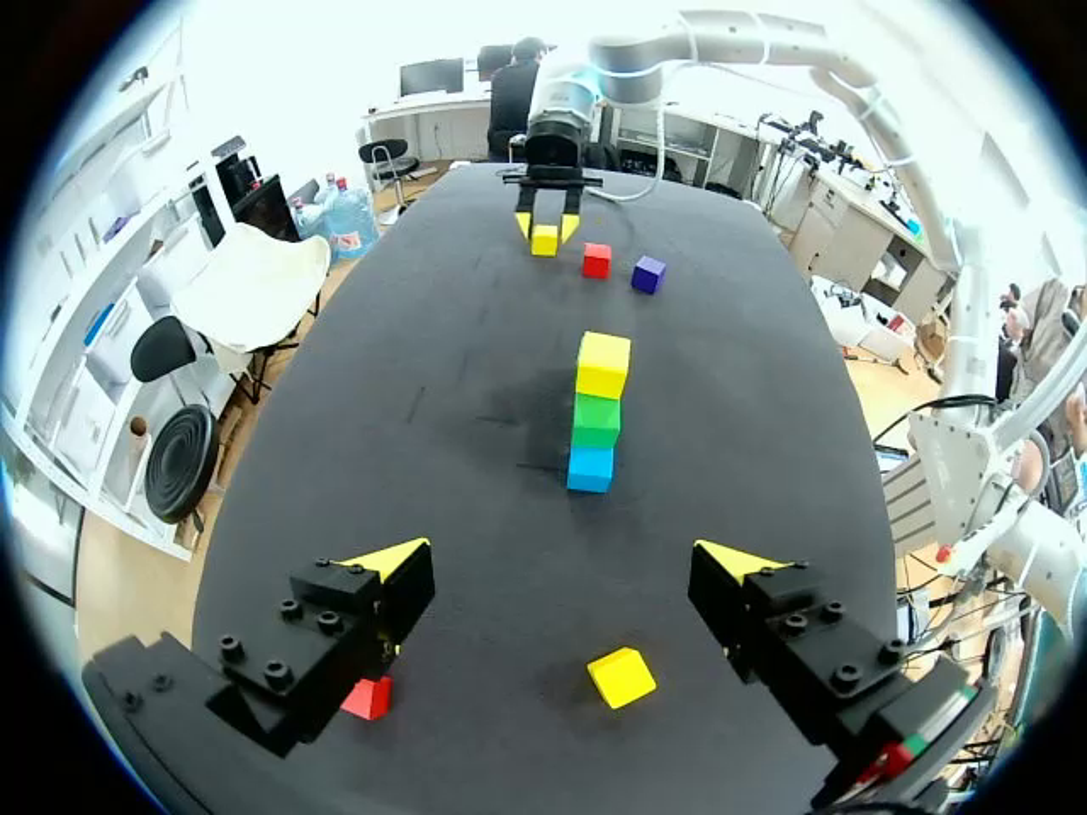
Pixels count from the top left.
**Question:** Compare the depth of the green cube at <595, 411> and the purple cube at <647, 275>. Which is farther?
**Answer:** purple cube

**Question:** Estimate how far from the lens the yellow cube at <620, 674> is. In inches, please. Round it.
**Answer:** 7

